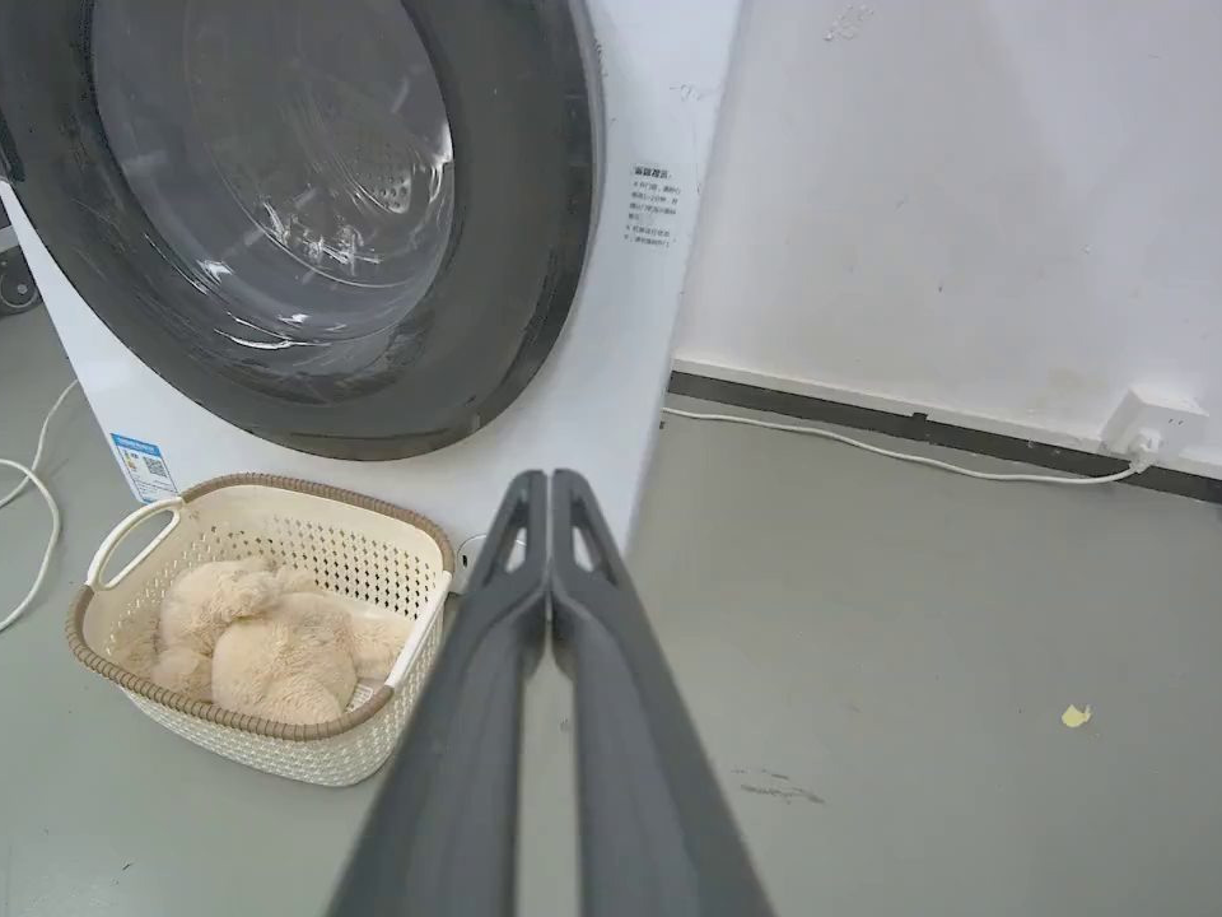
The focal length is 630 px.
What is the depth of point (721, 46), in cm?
32.4
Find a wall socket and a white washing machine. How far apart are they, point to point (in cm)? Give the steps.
Wall socket: at (1156, 412), depth ~ 81.8 cm
White washing machine: at (353, 195), depth ~ 48.2 cm
Difference across the image ~ 99.5 cm
Depth difference = 81.8 - 48.2 = 33.6 cm
Distance = sqrt(difference across the image**2 + depth difference**2) = sqrt(99.5**2 + 33.6**2) = 105.0 cm
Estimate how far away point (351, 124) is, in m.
0.446
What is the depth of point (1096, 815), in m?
0.553
